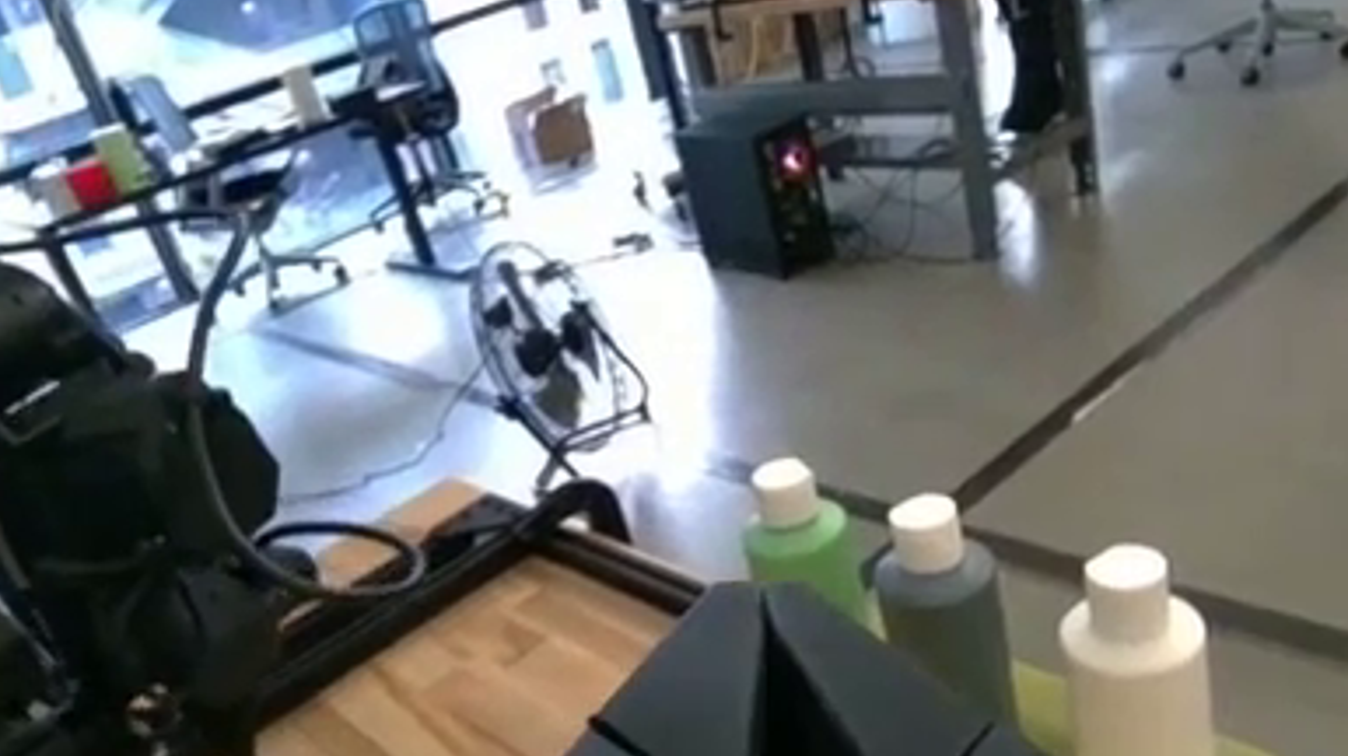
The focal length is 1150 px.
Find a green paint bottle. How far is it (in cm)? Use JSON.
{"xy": [796, 537], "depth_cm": 51.4}
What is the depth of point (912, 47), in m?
3.603
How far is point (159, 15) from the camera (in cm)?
448.8
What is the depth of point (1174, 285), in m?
2.908
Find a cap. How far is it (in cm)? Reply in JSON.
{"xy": [1132, 589], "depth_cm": 38.6}
